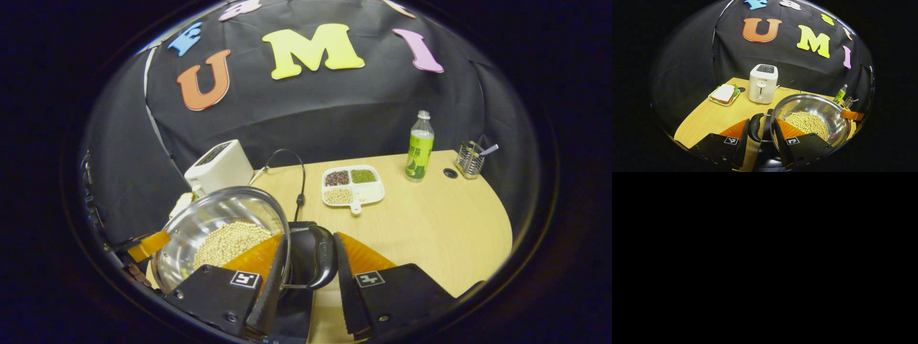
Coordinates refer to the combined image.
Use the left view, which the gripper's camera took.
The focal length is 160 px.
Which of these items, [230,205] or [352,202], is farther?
[352,202]

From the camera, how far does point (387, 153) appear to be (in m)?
0.610

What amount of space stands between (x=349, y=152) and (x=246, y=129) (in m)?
0.450

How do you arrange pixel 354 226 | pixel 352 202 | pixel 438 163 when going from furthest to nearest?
1. pixel 438 163
2. pixel 352 202
3. pixel 354 226

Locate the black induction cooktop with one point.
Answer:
(299, 297)

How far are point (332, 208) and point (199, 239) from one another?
0.301 meters

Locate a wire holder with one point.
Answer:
[471,158]

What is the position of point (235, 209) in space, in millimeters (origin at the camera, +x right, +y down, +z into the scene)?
(-122, 65, 236)

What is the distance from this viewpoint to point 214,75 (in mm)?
408

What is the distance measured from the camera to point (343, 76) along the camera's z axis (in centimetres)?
44.5

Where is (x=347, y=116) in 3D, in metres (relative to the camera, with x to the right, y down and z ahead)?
(0.155, -0.255, 0.535)

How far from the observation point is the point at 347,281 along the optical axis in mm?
65

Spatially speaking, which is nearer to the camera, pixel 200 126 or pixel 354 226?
pixel 354 226

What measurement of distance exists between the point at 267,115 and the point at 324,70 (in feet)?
0.994

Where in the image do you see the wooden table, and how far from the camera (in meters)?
(429,229), 0.229 meters

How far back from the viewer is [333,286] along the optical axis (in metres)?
0.193

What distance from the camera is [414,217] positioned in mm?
270

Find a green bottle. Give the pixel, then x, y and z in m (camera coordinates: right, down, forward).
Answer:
(420,148), at (0.276, -0.076, 0.294)

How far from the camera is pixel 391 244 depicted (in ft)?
0.780

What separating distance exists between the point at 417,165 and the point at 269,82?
1.933 ft

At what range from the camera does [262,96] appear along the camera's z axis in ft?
1.660
